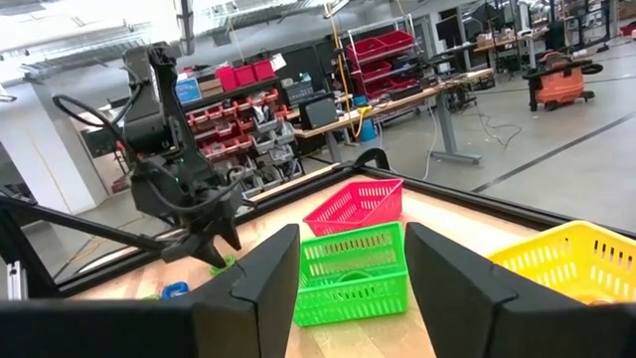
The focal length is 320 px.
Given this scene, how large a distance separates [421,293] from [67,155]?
5652mm

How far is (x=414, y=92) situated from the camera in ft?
8.59

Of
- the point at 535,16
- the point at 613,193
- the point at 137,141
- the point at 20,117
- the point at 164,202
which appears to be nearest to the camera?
the point at 164,202

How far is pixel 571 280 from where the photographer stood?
0.30m

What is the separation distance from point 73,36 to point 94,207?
233.1 cm

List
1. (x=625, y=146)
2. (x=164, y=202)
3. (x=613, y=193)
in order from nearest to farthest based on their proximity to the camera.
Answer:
(x=164, y=202) < (x=613, y=193) < (x=625, y=146)

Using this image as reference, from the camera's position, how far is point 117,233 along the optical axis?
2.168ft

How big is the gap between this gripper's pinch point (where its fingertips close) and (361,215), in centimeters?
48.5

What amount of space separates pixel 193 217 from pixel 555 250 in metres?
0.45

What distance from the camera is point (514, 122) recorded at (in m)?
3.56

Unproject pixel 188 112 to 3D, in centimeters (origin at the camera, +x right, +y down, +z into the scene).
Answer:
(-89.5, -46.6, 218.0)

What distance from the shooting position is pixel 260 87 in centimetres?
227.5

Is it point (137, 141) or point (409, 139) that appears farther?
point (409, 139)

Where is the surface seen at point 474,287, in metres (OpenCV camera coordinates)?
(0.032, 0.022, 0.065)

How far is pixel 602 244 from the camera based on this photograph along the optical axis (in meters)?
0.28

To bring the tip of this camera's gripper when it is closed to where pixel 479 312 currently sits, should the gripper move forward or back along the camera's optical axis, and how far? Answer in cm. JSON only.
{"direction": "back", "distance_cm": 4.5}

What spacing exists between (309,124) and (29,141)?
4.26 metres

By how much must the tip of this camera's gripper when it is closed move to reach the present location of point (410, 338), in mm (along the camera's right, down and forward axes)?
(77, 131, 195)

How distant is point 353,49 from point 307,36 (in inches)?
29.35

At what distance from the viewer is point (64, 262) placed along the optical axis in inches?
148.52

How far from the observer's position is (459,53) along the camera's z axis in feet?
15.77

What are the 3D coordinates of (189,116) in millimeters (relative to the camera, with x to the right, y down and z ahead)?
(-890, -440, 2184)

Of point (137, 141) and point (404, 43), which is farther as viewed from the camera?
point (404, 43)

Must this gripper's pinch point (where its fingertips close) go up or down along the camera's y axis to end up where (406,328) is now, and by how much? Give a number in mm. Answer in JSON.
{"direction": "down", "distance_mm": 128}

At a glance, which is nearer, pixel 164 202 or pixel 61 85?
pixel 164 202

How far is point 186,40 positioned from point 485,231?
16.209 feet

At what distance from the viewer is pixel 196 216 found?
1.592ft
